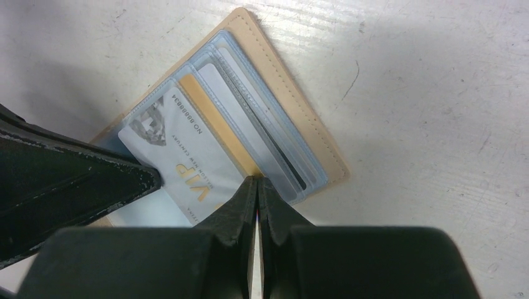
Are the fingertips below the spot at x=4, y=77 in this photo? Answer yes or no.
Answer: Yes
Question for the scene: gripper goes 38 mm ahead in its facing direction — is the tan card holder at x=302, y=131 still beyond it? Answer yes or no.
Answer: No
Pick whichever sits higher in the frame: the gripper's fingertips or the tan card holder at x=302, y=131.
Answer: The tan card holder at x=302, y=131
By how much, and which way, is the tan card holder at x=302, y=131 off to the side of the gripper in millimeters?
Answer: 24 right
